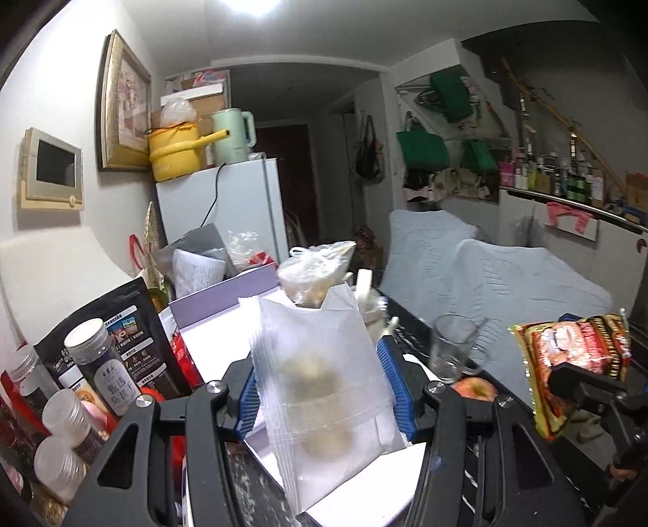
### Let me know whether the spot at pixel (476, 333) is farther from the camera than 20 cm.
yes

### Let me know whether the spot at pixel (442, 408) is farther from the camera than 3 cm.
yes

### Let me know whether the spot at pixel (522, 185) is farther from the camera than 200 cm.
no

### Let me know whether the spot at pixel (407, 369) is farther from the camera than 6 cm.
yes

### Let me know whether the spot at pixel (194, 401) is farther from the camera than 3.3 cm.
yes

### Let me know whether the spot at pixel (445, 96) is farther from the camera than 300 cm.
no

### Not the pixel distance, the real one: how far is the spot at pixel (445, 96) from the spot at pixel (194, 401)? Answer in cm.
245.1 cm

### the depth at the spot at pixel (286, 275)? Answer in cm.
51.0 cm

